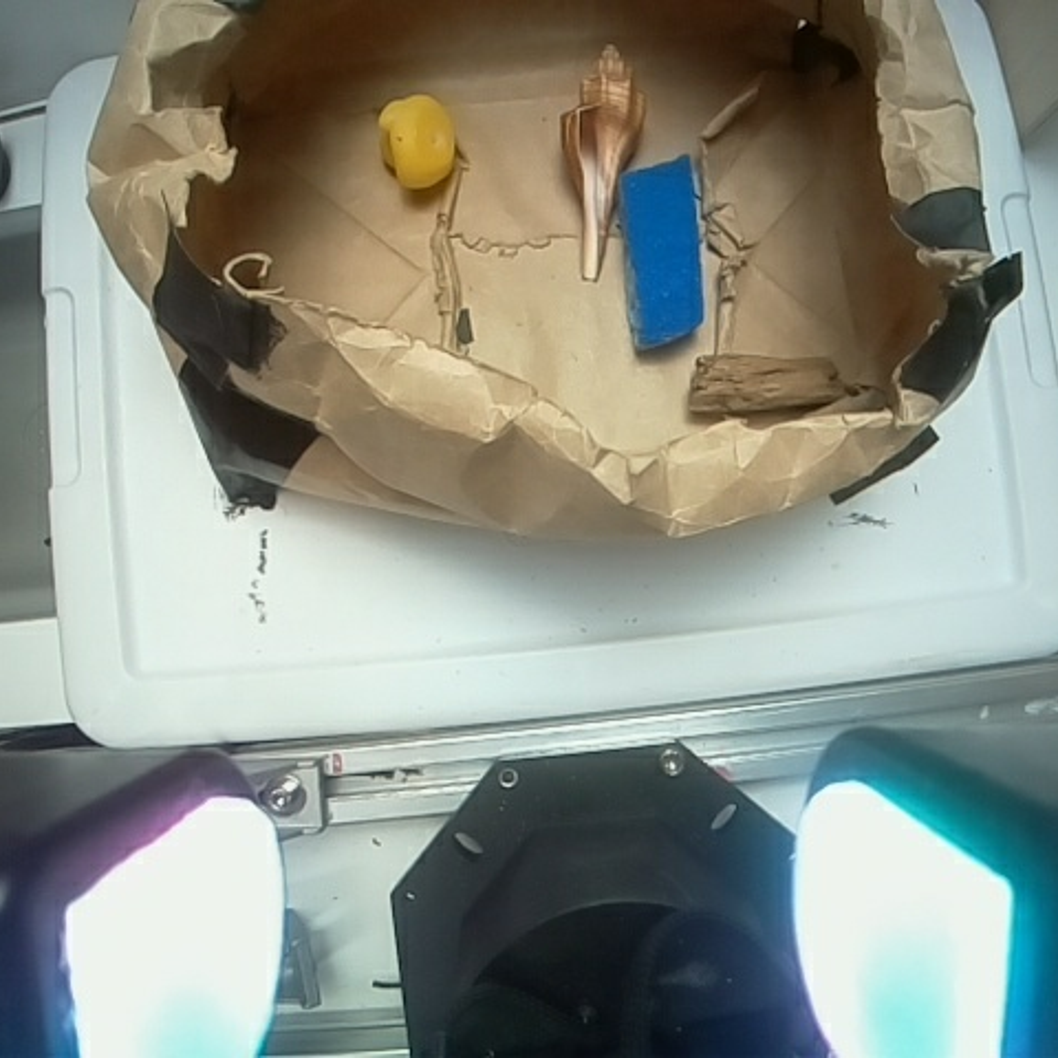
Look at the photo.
**From the camera's viewpoint, should the blue sponge be moved right or left to close the sideways gap to the yellow duck?
A) right
B) left**
B)

**From the camera's view, does putting your hand on the left side of the blue sponge and pushing move the blue sponge toward the yellow duck?
A) yes
B) no**
B)

